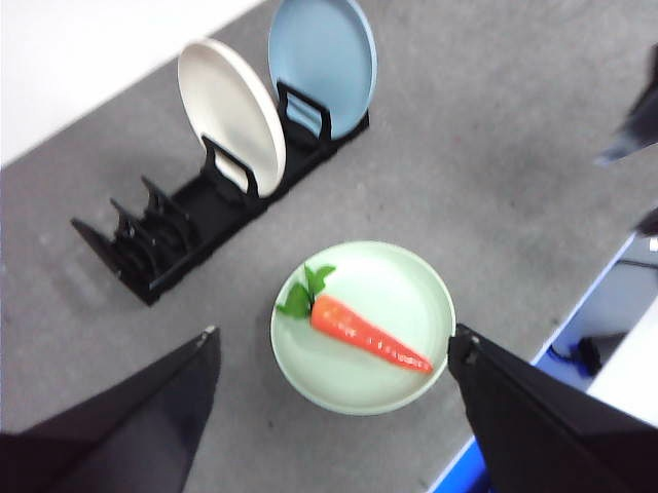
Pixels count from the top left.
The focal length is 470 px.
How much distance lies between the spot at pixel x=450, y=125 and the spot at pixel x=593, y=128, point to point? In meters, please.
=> 0.193 meters.
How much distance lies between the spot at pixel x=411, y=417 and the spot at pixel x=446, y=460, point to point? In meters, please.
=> 0.050 meters.
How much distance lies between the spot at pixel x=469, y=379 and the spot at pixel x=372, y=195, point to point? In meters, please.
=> 0.530 meters.
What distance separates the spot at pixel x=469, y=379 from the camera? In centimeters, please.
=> 11.8 centimeters.
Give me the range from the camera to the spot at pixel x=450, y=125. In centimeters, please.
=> 69.0 centimeters.
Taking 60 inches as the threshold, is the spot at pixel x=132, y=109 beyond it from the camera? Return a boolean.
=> False
